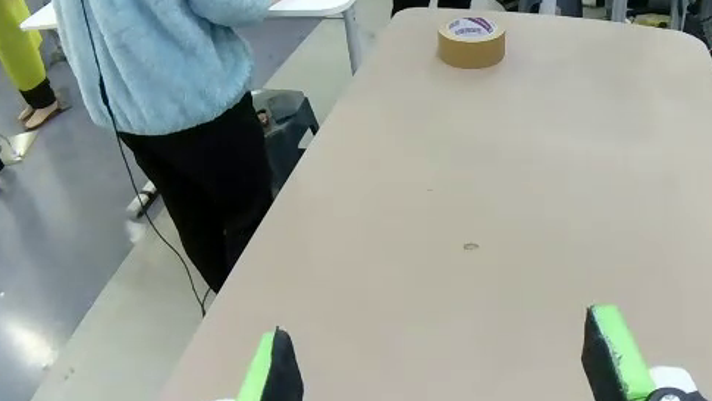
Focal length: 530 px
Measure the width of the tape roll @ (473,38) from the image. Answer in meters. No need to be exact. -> Approximately 0.10 meters.
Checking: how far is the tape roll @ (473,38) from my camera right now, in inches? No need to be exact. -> Approximately 31 inches.
